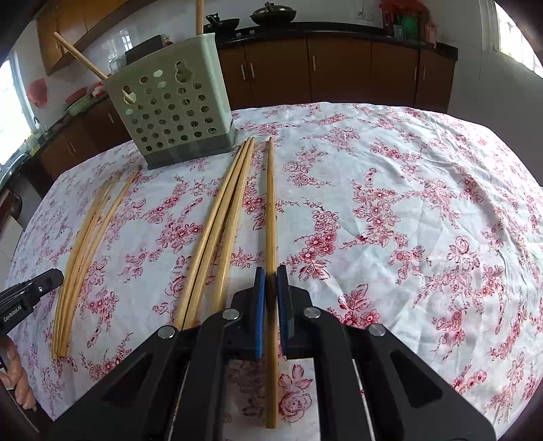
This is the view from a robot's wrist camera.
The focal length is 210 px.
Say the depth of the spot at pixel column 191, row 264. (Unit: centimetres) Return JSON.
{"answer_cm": 14.0}
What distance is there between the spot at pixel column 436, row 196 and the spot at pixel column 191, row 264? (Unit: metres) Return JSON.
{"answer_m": 0.221}
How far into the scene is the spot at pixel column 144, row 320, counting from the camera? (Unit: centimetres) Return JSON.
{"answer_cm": 11.9}
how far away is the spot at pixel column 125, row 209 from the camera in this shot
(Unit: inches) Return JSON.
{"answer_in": 7.9}
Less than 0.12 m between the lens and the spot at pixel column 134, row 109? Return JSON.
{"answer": false}
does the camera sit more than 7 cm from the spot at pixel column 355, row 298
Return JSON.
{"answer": true}
